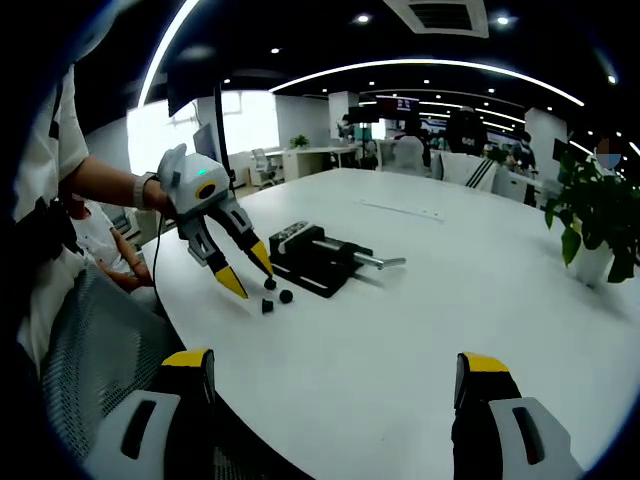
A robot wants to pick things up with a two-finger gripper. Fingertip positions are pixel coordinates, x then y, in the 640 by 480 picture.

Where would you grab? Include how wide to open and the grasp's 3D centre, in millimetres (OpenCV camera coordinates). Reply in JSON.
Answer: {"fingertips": [[281, 287], [294, 310]], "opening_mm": 54, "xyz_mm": [-60, 61, 284]}

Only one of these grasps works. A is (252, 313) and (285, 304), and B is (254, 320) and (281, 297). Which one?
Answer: A

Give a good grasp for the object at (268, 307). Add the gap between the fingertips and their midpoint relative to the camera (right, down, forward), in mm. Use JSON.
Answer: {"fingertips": [[258, 303], [277, 313]], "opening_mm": 37, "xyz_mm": [-85, 72, 269]}

